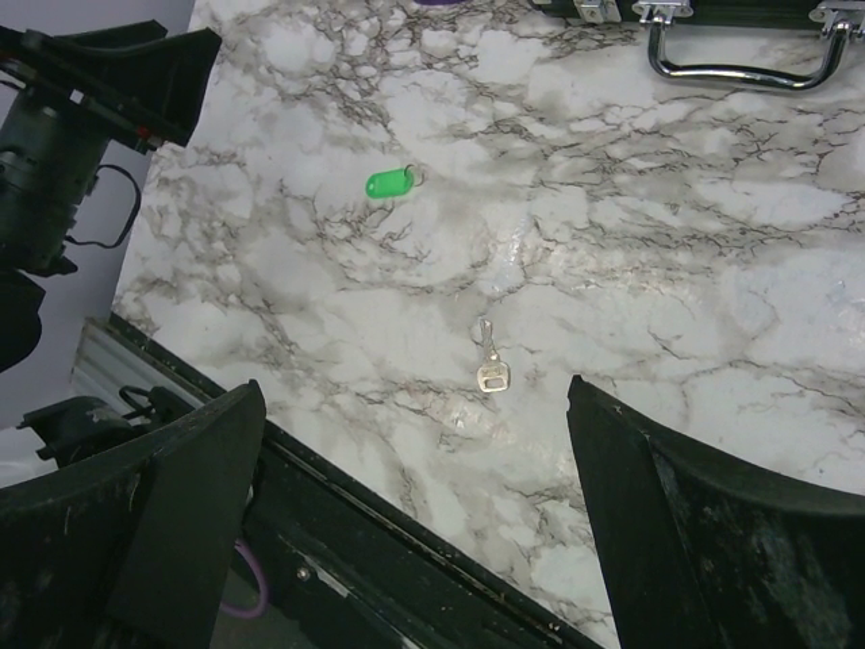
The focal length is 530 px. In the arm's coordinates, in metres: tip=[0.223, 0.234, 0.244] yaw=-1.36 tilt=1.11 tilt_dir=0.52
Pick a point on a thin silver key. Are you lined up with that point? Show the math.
Thin silver key: at (493, 375)
Going straight down, the gripper lands at: (614, 402)
Offset right in the image: about -0.084 m
Offset up in the image: about 0.022 m
Image right, in the arm's axes = (cos(yaw), sin(yaw)) = (cos(-1.36), sin(-1.36)) = (0.209, -0.978)
Image up, in the arm's axes = (-sin(yaw), cos(yaw)) = (0.978, 0.209)
Move = offset right * image right + offset up * image up = -0.084 * (0.209, -0.978) + 0.022 * (0.978, 0.209) = (0.004, 0.087) m
Target = tip + move = (0.223, 0.234) + (0.004, 0.087) = (0.227, 0.321) m
Length of the move = sqrt(0.004^2 + 0.087^2) = 0.087 m
Lined up (within 0.02 m)? 0.087 >= 0.02, so no
